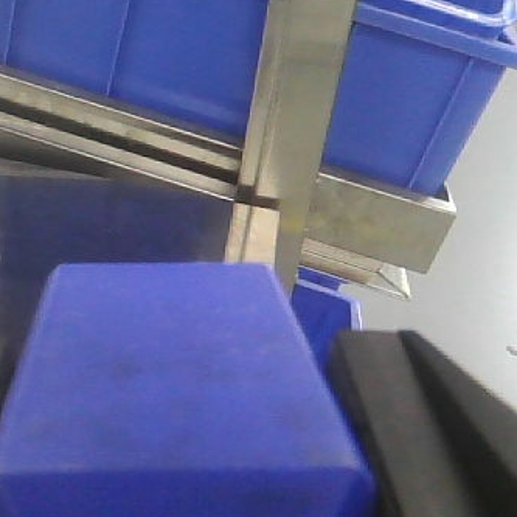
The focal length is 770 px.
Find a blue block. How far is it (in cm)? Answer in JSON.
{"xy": [173, 438], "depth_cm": 8.2}
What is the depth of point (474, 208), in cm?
221.7
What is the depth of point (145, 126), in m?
0.677
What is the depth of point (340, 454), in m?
0.080
